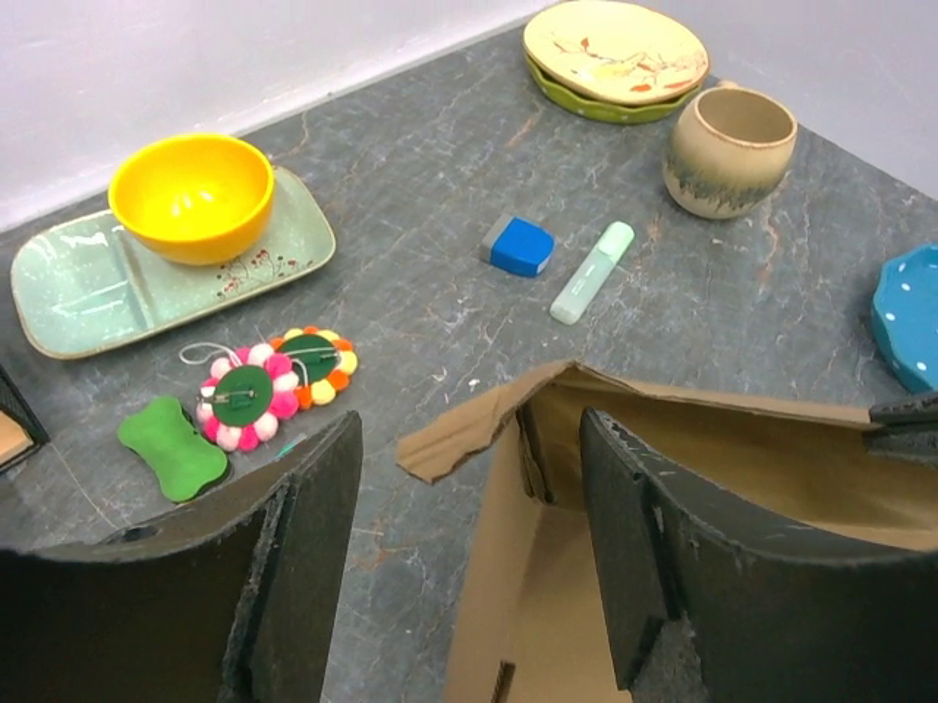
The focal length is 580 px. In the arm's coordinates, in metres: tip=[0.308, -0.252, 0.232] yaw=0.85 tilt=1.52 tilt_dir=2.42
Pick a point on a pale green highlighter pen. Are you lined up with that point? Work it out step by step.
Pale green highlighter pen: at (581, 289)
Going straight down, the gripper lands at: (469, 447)
Error right in the picture ≈ 0.092 m
Error up in the picture ≈ 0.235 m
Picture right, in the arm's axes = (cos(yaw), sin(yaw)) = (cos(0.85), sin(0.85)) = (0.660, 0.751)
Picture up, in the arm's axes = (-sin(yaw), cos(yaw)) = (-0.751, 0.660)
Move = error right * picture right + error up * picture up = 0.092 * (0.660, 0.751) + 0.235 * (-0.751, 0.660) = (-0.116, 0.224) m
Goal = tip + move = (0.308, -0.252) + (-0.116, 0.224) = (0.192, -0.028) m
Length of the move = sqrt((-0.116)^2 + 0.224^2) = 0.252 m
Lined up (within 0.02 m)? 0.252 >= 0.02, so no
